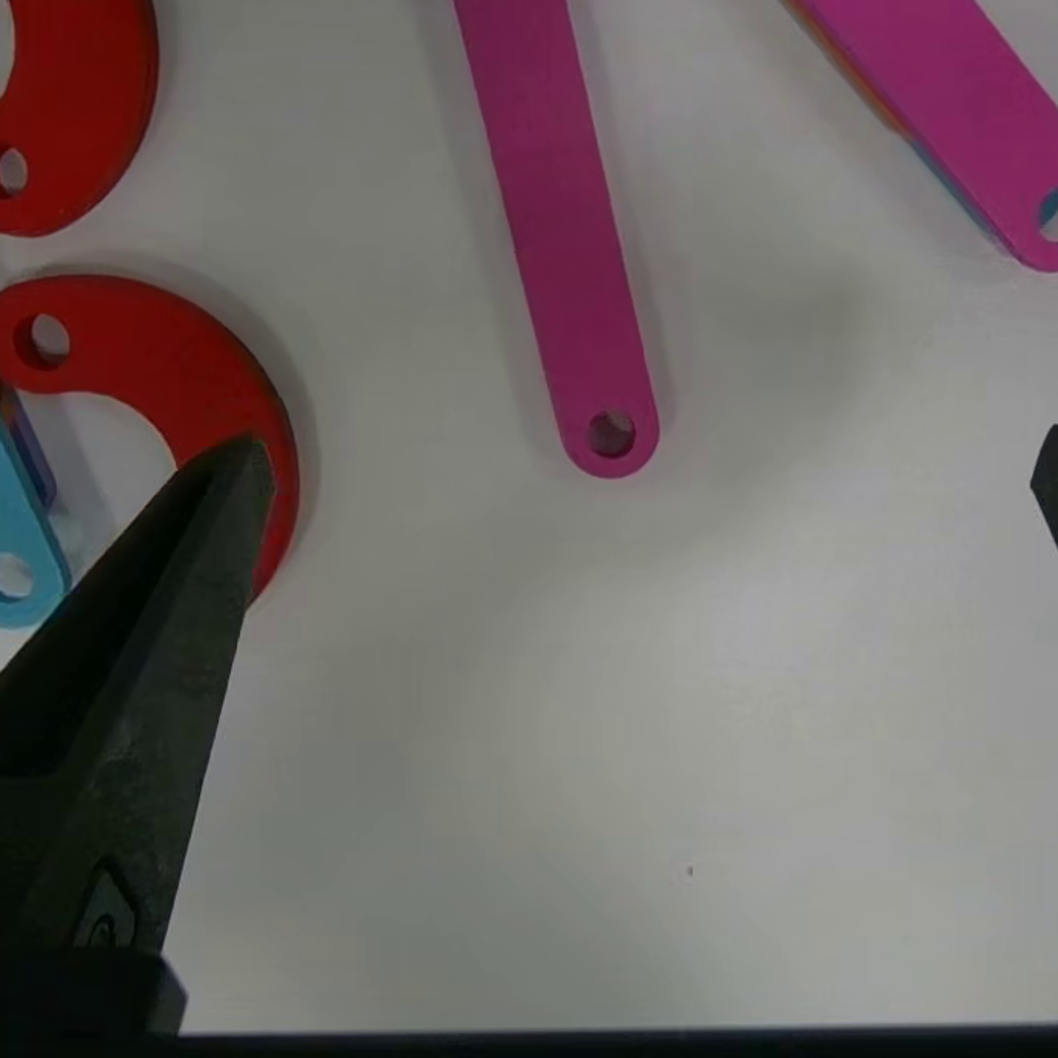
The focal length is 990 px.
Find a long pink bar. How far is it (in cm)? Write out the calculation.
Location: (598, 344)
Opposite edges: (508, 222), (609, 200)
Apparent span = sqrt((609 - 508)^2 + (222 - 200)^2) = 103 px
Physical span: about 1.8 cm
Distance = focal length * physical span / apparent span = 990 * 1.8 / 103 = 17.3 cm
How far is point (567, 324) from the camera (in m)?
0.176
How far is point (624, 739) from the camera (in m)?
0.203
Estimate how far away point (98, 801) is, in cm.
7.6
